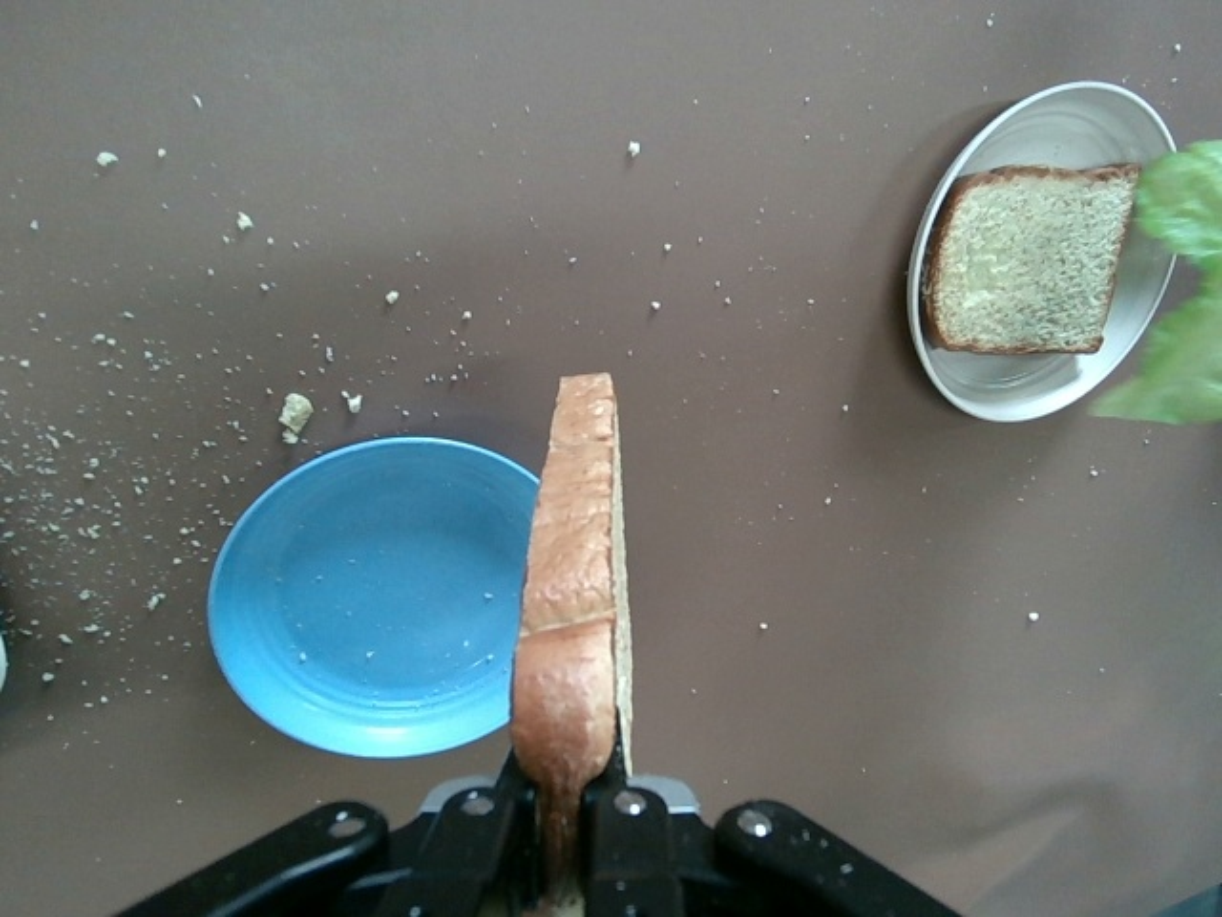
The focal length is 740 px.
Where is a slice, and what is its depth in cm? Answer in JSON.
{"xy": [1028, 237], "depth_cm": 42.9}
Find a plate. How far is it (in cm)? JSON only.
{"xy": [367, 587], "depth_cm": 40.6}
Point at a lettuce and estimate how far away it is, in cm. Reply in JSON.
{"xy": [1177, 383], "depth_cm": 37.7}
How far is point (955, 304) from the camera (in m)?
0.430
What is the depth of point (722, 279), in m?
0.407
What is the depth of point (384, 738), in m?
0.428
